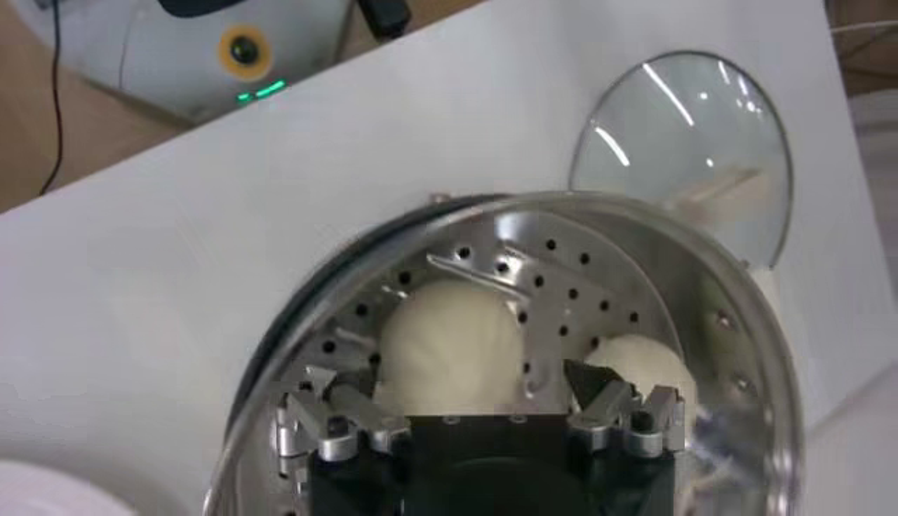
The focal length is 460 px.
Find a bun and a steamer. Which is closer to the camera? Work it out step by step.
Bun: pixel (452, 340), depth ≈ 22.5 cm
Steamer: pixel (590, 274), depth ≈ 28.2 cm
Compare the depths: 22.5 < 28.2
Closer: bun
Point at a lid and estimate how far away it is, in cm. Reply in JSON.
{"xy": [688, 147], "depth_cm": 47.9}
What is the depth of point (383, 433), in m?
0.151
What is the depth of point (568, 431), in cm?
15.7
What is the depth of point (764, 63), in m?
0.502
